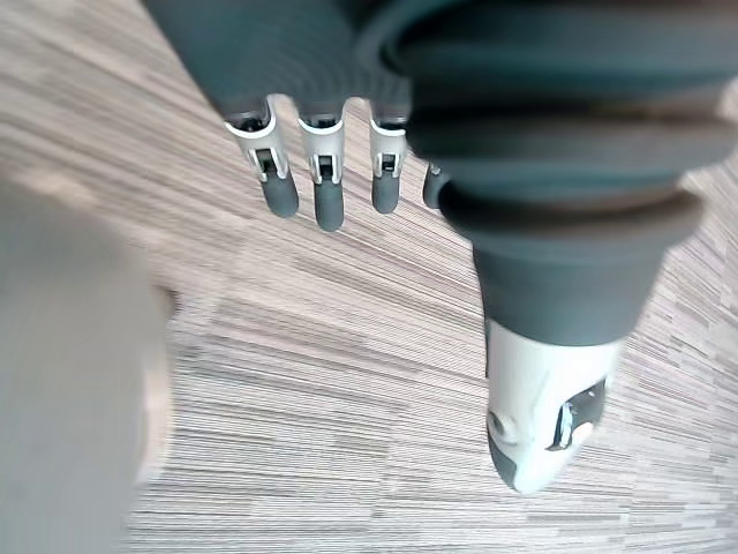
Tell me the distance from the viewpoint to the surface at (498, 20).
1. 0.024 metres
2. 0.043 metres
2. 0.043 metres
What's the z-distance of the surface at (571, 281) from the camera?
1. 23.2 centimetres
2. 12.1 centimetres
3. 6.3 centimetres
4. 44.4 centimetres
3. 6.3 centimetres
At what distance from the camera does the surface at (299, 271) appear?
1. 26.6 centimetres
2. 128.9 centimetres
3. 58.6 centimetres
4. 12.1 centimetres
3. 58.6 centimetres
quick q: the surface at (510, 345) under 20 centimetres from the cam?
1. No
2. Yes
2. Yes
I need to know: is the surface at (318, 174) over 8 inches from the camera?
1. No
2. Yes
1. No
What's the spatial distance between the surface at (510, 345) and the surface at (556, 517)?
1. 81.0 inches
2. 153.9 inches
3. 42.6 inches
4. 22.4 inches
3. 42.6 inches
